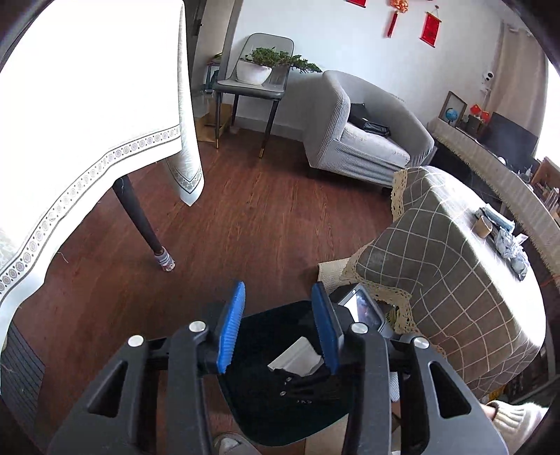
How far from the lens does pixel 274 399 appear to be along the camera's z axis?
0.428 meters

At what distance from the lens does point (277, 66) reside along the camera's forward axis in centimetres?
114.1

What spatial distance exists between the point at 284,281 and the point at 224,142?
1.086 meters

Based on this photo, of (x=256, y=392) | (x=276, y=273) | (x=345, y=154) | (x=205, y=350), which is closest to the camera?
(x=205, y=350)

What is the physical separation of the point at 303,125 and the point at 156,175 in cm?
114.3

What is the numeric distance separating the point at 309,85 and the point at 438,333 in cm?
162.0

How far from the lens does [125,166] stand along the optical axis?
0.247 metres

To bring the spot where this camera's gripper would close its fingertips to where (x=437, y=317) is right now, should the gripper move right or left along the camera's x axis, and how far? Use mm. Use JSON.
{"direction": "right", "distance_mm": 206}

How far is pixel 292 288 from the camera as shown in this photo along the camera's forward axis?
711 mm

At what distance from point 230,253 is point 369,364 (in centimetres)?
72.6

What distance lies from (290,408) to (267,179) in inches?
40.70

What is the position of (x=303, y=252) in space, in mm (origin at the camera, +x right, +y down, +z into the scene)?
(99, 81, 835)

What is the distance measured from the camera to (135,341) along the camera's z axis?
65 millimetres

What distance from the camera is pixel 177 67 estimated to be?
0.779ft

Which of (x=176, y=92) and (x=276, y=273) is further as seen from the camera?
(x=276, y=273)

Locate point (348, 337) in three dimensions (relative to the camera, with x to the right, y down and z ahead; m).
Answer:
(0.027, 0.042, 0.075)

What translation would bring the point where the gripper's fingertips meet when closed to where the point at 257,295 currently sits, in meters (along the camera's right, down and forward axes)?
(-0.066, 0.167, 0.533)

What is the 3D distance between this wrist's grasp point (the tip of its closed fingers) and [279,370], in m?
0.190

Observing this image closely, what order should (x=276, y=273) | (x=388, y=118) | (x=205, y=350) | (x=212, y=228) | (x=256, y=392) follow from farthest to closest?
(x=388, y=118) > (x=212, y=228) > (x=276, y=273) > (x=256, y=392) > (x=205, y=350)

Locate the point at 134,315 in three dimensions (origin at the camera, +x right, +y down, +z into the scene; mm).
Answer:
(-428, 247, 499)

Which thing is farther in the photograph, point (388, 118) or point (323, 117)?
point (388, 118)

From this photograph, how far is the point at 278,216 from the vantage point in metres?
0.945

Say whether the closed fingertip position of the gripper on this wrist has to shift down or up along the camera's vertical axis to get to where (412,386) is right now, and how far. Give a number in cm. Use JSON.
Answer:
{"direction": "down", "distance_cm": 2.0}

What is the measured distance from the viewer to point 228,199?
95.2 cm

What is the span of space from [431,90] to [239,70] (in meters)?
1.506

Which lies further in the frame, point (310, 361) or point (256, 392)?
point (256, 392)

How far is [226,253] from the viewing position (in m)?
0.746
